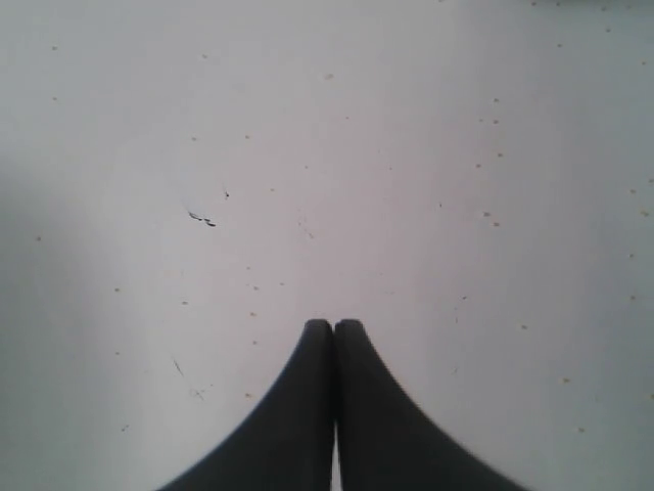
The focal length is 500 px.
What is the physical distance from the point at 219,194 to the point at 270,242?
35mm

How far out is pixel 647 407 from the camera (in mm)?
226

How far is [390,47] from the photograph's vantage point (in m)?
0.254

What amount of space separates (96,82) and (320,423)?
0.777 ft

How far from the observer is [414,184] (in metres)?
0.244

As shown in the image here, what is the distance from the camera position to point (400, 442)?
7.0 centimetres

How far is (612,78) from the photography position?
24.9cm

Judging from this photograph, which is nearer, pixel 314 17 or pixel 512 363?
pixel 512 363

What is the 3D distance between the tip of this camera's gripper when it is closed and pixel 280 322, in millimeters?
120

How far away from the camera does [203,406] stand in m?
0.231

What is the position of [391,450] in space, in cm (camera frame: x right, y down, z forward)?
(0.9, 3.0, 6.7)

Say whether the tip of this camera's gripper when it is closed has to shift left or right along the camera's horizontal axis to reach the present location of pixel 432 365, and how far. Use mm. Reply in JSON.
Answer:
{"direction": "right", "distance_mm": 48}

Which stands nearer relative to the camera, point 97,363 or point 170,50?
point 97,363

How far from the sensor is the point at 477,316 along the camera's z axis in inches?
9.22

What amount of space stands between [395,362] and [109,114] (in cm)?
18.5

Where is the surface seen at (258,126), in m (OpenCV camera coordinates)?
(-0.033, -0.048, 0.251)

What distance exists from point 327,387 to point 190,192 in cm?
17.8

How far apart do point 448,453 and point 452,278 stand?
176mm

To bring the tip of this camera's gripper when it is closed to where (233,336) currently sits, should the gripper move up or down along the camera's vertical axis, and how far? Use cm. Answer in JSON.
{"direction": "down", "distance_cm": 2.1}

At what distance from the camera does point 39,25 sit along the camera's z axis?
0.859ft

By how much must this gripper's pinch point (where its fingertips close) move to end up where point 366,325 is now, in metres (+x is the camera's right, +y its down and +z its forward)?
(0.018, 0.016, 0.115)

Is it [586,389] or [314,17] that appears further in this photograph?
[314,17]

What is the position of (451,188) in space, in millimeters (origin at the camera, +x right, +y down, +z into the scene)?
(61, -16, 243)

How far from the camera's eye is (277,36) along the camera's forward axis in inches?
10.12

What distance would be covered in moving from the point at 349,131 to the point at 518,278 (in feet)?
0.349
